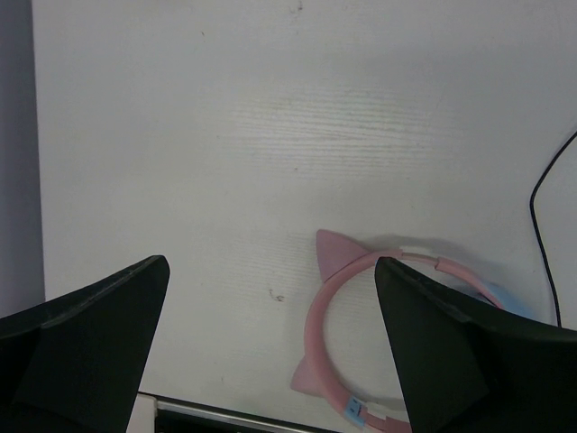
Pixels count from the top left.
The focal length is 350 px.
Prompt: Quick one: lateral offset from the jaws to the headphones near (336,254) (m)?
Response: Right by 0.054 meters

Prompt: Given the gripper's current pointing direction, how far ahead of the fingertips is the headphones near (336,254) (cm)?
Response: 11.0 centimeters

